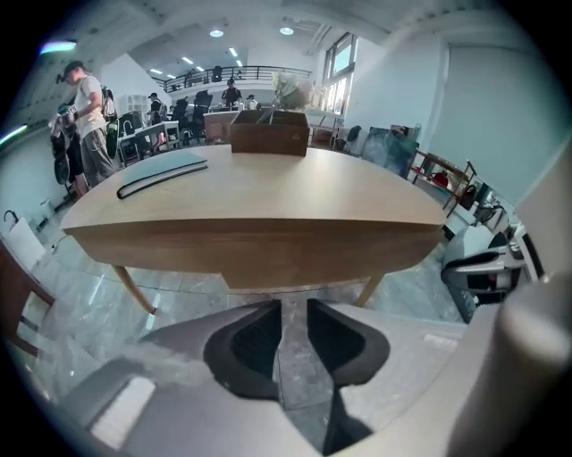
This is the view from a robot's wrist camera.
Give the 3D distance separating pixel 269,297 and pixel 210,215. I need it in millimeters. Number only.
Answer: 460
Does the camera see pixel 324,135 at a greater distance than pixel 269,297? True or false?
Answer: true
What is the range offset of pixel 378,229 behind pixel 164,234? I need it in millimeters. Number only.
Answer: 29
